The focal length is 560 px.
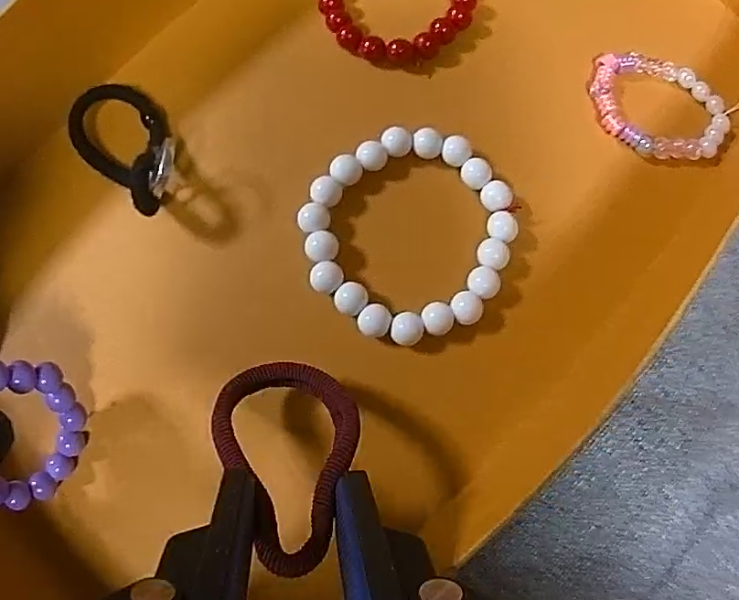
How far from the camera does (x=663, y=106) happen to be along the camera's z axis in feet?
0.583

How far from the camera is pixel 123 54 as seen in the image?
18.3 centimetres

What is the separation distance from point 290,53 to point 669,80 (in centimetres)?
14.1

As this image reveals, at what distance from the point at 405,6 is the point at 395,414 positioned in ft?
0.466

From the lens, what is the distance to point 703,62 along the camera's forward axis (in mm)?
184

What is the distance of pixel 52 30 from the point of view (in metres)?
0.151

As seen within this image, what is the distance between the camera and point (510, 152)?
0.173 metres

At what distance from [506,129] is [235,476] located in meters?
0.134

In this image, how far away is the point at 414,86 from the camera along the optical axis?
0.179 m

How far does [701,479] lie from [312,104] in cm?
17.4

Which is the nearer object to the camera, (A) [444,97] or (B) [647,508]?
(B) [647,508]

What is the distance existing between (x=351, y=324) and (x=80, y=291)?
9.0cm

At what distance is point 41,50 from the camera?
6.01 inches

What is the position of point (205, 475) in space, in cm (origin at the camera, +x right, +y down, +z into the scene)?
(-4.8, 5.2, 15.6)

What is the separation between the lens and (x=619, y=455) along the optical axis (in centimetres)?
15.1

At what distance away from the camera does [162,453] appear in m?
0.157

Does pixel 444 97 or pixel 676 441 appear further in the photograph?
pixel 444 97

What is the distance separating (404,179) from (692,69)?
0.131m

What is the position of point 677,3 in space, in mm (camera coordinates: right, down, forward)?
(136, -126, 190)

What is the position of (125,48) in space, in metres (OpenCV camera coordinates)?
(-0.088, -0.097, 0.182)
